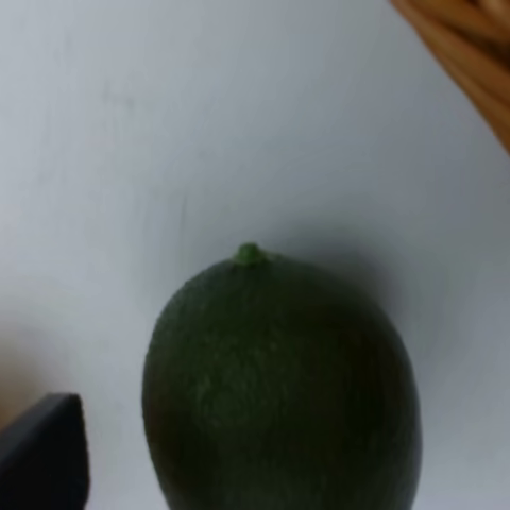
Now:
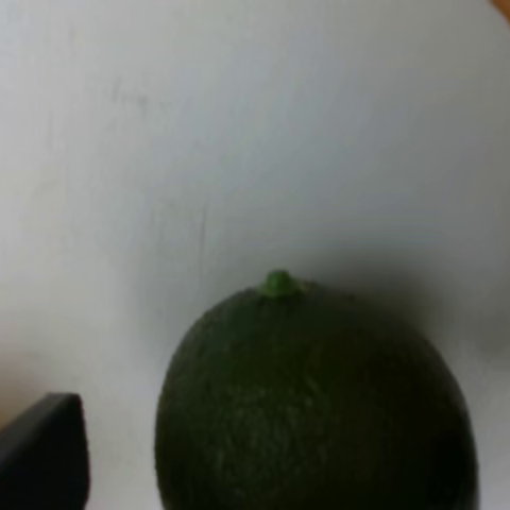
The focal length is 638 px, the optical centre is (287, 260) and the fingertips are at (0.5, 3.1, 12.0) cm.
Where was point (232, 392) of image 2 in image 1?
[209, 340]
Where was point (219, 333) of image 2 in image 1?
[197, 295]
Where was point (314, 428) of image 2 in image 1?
[277, 367]
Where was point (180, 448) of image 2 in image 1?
[164, 391]
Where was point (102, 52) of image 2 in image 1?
[92, 54]
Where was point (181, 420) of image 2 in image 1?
[165, 367]
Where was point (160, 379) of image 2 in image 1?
[147, 341]
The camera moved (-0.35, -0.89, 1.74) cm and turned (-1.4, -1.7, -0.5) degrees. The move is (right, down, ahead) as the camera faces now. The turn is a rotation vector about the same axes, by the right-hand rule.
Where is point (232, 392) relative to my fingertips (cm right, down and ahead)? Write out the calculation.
Same point in image 1: (209, 340)
Lens distortion: small
Without the rotation = (209, 340) rotated by (1.4, 1.7, 0.5) degrees = (228, 323)
Shift in y = 323 − 392 = -69 px
Pixels from centre = 323 − 260 = 63 px
Depth = (focal length × move down − pixels from centre × move ahead) / shift = (638 × (-0.89) − 63 × 1.74) / (-69) = (-567.82 − 109.62) / (-69) = -677.44 / (-69) = 9.8 cm
Right of the camera = (x − centre x) × depth / focal length = (232 − 287) × 9.8 / 638 = -0.8 cm
Down from the camera = (y − centre y) × depth / focal length = (392 − 260) × 9.8 / 638 = 2.0 cm
Offset = (right, down, depth) − fingertips = (-0.8, 2.0, 9.8) − (0.5, 3.1, 12.0) = (-1.3, -1.1, -2.2) cm
Between the fingers? maybe
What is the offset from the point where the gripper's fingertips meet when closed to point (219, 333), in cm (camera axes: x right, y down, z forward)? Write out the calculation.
Same point in image 1: (197, 295)
Lens distortion: small
Without the rotation = (197, 295) rotated by (1.4, 1.7, 0.5) degrees = (216, 279)
Shift in y = 279 − 333 = -54 px
Pixels from centre = 279 − 260 = 19 px
Depth = (focal length × move down − pixels from centre × move ahead) / shift = (638 × (-0.89) − 19 × 1.74) / (-54) = (-567.82 − 33.06) / (-54) = -600.88 / (-54) = 11.1 cm
Right of the camera = (x − centre x) × depth / focal length = (219 − 287) × 11.1 / 638 = -1.2 cm
Down from the camera = (y − centre y) × depth / focal length = (333 − 260) × 11.1 / 638 = 1.3 cm
Offset = (right, down, depth) − fingertips = (-1.2, 1.3, 11.1) − (0.5, 3.1, 12.0) = (-1.7, -1.8, -0.9) cm
Between the fingers? no
